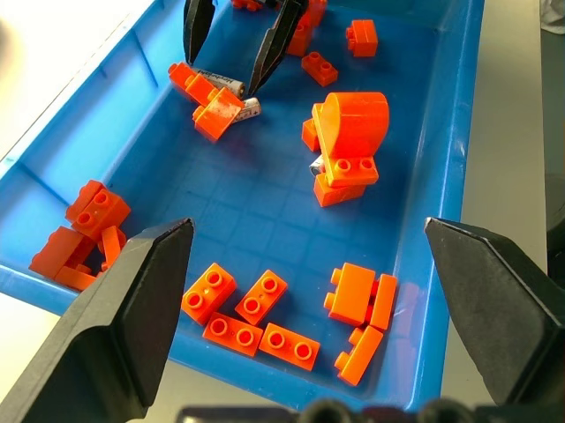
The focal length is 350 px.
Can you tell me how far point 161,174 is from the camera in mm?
237

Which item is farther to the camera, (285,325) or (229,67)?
(229,67)

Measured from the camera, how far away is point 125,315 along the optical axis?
6.2cm

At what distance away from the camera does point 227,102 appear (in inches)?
8.83

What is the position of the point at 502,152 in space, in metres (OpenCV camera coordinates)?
(0.162, -0.045, 0.250)

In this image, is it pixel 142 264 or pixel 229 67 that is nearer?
pixel 142 264

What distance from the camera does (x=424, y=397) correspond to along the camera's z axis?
12.5cm

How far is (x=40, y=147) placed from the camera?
0.602ft

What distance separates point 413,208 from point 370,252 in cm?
3.8

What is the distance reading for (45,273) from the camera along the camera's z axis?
18.5 cm

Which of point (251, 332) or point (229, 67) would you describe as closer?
point (251, 332)

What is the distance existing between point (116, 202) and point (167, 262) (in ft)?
0.478

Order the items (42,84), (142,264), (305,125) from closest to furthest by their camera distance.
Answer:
1. (142,264)
2. (305,125)
3. (42,84)

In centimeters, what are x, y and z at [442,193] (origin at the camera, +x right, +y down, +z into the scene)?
(7.9, -1.0, 16.8)

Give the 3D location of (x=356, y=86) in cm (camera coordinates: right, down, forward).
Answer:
(6.0, -10.0, 27.4)

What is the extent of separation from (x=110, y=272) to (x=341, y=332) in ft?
0.479

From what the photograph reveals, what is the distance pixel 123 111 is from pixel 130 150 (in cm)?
2.7

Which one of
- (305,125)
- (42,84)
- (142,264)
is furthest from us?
(42,84)

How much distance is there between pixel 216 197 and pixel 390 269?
11.8 centimetres

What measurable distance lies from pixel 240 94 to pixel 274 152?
0.175ft

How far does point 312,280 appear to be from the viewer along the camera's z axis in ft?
0.667

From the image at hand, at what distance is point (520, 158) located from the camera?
0.248 metres

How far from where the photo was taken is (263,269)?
207 mm
